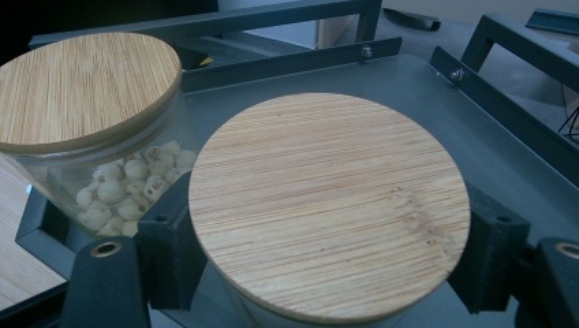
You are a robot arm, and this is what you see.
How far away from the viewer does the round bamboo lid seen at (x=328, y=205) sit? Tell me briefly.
I'd say 0.055 m.
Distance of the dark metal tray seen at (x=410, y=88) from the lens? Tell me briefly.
0.223 m from the camera.
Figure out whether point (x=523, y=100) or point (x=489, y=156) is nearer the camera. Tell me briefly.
It's point (x=489, y=156).
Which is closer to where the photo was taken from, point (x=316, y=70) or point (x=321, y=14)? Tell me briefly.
Should be point (x=321, y=14).
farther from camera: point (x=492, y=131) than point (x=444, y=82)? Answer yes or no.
No
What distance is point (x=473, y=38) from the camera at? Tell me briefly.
The depth is 0.210 m.
